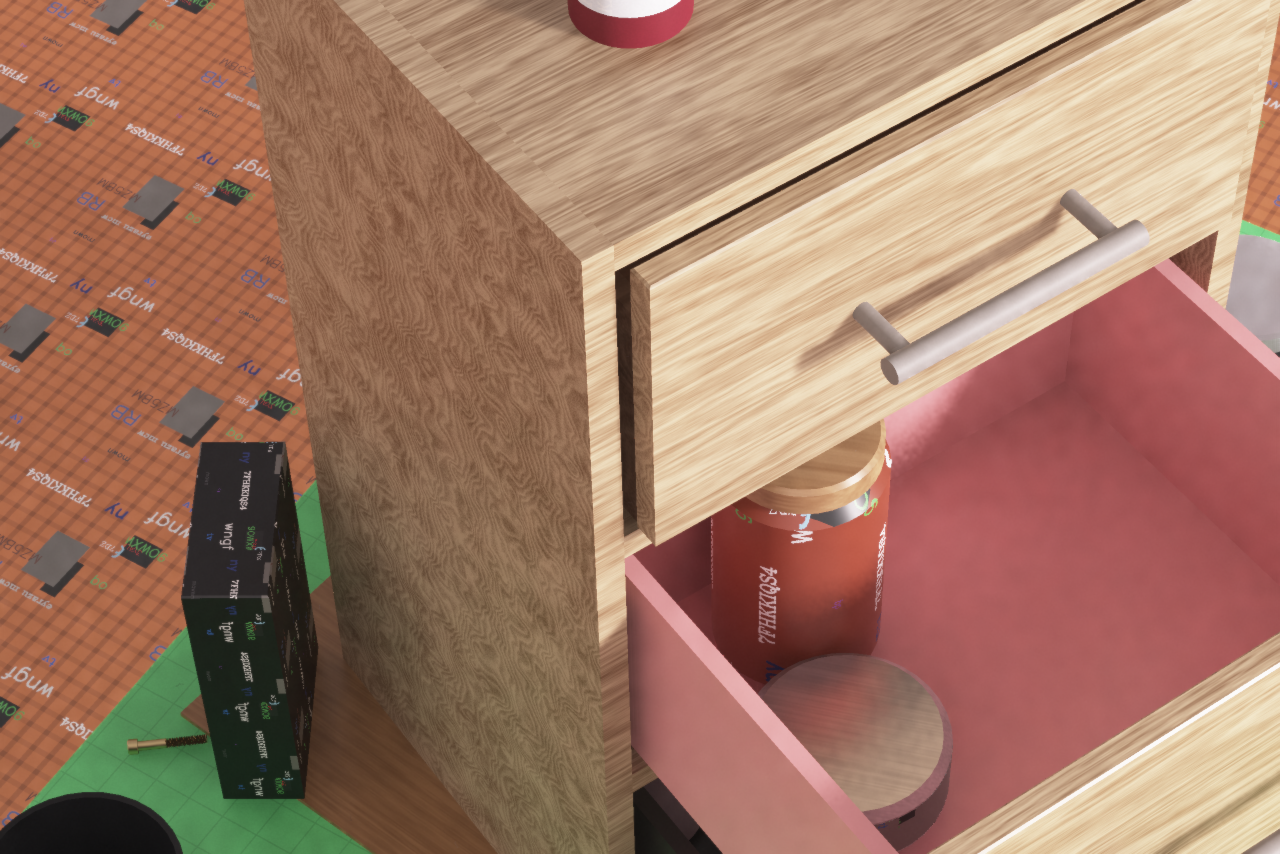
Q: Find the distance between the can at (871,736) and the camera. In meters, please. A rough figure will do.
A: 1.3 m or so.
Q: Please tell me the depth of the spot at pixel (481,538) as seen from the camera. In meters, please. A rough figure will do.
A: It's about 1.3 m away.
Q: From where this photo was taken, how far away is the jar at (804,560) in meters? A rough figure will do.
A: The depth is 1.3 m.
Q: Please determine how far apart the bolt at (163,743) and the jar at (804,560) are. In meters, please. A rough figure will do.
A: Roughly 0.4 m in a straight line.
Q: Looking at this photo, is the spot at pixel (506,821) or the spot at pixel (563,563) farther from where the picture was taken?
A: The farther one is the spot at pixel (506,821).
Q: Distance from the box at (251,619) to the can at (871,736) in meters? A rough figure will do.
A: About 0.3 m.
